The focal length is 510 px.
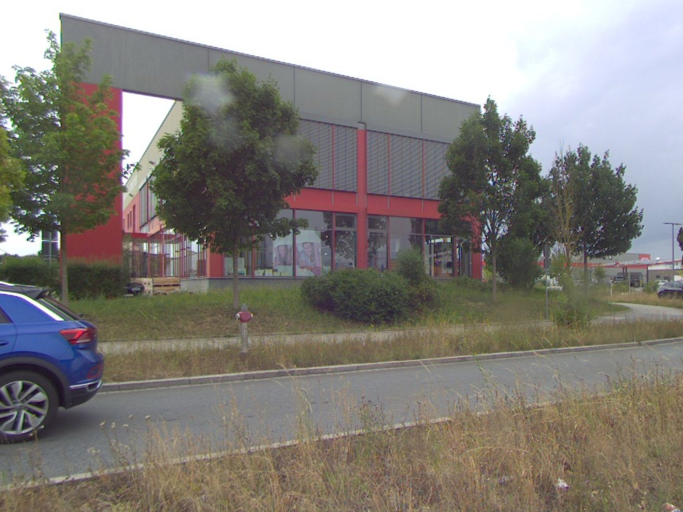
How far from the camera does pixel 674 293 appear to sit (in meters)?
33.4

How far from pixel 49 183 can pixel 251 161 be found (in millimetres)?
5686

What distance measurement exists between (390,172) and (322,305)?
12.5 meters

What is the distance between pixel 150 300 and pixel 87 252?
6325 millimetres

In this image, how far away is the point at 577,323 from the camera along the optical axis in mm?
15464

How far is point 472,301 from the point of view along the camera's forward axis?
911 inches

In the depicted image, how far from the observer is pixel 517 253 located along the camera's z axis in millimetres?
29382

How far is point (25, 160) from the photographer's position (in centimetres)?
1364

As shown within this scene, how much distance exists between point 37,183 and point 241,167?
548cm

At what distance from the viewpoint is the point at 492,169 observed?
2312cm

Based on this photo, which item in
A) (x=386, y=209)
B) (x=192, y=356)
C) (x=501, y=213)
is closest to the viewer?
(x=192, y=356)

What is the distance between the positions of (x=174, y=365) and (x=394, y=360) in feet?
14.2

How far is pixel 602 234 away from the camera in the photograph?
26438mm

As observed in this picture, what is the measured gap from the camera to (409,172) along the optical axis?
29912mm

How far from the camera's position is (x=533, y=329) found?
44.6 feet

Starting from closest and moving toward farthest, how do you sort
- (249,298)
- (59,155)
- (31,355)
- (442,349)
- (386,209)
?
(31,355) → (442,349) → (59,155) → (249,298) → (386,209)

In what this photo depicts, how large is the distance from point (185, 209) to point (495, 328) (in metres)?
10.0

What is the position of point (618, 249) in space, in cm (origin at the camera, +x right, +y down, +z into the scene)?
(1523, -33, 2814)

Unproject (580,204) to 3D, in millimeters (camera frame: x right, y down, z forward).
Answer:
(12306, -2545, 26395)

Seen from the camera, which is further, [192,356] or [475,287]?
[475,287]

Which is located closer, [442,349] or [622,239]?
[442,349]

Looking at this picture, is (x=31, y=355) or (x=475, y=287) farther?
(x=475, y=287)

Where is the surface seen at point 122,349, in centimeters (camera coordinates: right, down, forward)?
(-231, 95, 534)
